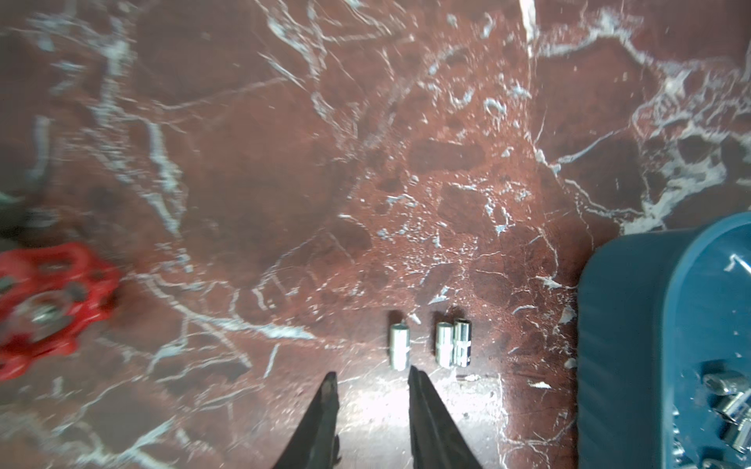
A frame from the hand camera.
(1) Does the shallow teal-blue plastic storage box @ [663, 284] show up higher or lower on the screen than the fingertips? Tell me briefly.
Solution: The shallow teal-blue plastic storage box @ [663, 284] is higher in the image.
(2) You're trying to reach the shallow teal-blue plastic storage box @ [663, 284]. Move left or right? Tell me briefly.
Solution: That's right.
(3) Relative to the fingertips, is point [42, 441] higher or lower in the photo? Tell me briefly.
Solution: In the photo, point [42, 441] appears lower than the fingertips.
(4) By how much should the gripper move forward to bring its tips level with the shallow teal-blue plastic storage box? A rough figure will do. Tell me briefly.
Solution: It's 4 cm.
